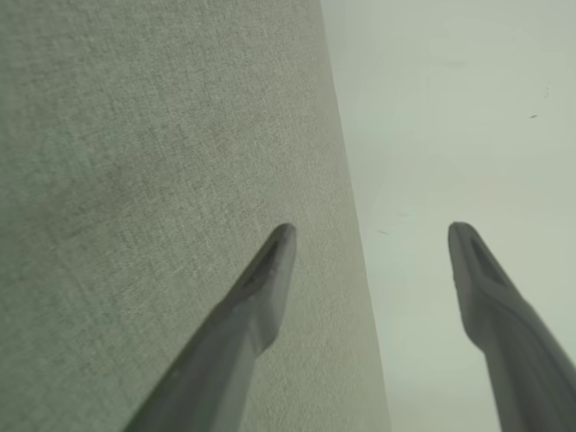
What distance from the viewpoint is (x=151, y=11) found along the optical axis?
163mm

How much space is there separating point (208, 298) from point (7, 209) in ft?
0.290

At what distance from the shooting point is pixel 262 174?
0.755 feet

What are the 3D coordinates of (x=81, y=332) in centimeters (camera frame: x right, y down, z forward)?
(-6.6, 3.8, 13.5)

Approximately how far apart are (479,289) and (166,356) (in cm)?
13.1

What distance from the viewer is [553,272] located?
1.896ft

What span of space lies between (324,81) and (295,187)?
14.9cm

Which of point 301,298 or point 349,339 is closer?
point 301,298

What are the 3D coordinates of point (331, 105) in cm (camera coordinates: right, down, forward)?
(4.5, -11.3, 39.0)

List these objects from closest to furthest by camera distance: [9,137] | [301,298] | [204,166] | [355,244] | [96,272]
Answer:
[9,137] → [96,272] → [204,166] → [301,298] → [355,244]

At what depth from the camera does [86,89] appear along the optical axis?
0.455 ft

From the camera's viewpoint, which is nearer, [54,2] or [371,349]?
[54,2]

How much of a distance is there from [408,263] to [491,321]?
623 mm

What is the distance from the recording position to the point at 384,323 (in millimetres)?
734

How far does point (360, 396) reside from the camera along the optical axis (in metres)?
0.397

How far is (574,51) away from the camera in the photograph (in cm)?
45.5

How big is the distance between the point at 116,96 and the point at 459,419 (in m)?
0.931

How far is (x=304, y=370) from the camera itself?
10.55 inches

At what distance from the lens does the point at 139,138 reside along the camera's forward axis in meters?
0.156

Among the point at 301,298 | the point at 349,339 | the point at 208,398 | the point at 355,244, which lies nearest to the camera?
the point at 208,398

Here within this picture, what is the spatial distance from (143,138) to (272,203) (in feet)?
0.309

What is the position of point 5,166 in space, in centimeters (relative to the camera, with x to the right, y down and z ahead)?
(-7.6, -1.3, 11.8)

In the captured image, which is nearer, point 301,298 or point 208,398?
point 208,398
